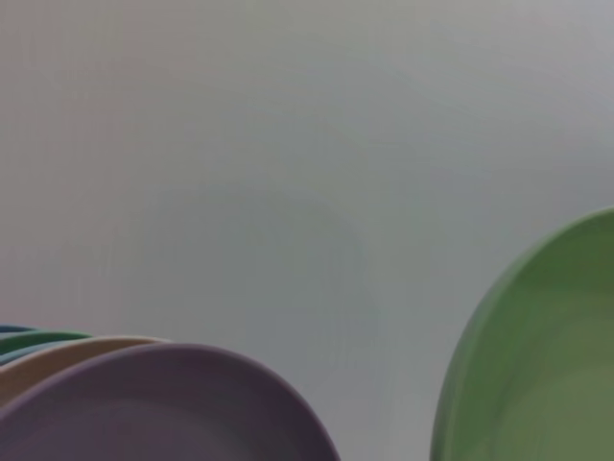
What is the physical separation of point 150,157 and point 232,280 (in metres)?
0.103

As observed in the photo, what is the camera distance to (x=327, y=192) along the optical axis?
1.450 ft

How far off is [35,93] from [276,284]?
0.206 meters

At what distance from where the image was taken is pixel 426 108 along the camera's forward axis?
476 millimetres

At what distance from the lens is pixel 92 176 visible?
39.5 centimetres

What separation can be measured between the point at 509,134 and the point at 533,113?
1.30 inches

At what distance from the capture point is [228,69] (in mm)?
437

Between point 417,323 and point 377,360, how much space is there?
0.142 ft

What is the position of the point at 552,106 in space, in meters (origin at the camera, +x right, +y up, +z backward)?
(0.218, 0.110, -0.512)

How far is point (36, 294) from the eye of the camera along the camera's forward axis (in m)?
0.375

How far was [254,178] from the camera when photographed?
1.407 ft

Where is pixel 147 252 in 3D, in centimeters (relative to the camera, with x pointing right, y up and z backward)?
(-10.4, -1.3, -39.8)

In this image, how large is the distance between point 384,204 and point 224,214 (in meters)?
0.124

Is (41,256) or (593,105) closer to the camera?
(41,256)

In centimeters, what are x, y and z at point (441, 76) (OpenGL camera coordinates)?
(11.6, 12.9, -48.5)

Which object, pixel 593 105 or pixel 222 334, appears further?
pixel 593 105

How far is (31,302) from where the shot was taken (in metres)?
0.373

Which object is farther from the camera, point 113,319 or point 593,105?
point 593,105

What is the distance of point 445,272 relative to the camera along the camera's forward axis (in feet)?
1.493

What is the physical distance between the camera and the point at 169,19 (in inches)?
16.87

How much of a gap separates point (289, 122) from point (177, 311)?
163 mm
